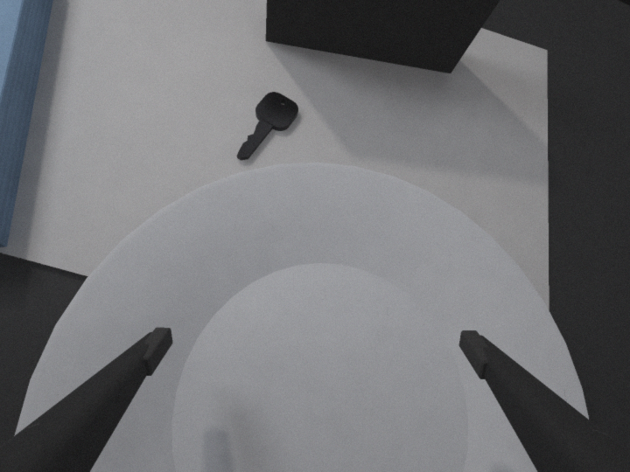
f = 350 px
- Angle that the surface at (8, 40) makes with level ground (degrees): 1
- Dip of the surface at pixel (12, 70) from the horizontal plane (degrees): 89
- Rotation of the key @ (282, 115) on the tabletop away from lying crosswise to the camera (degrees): 60
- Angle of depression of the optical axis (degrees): 68
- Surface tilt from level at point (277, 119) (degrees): 0
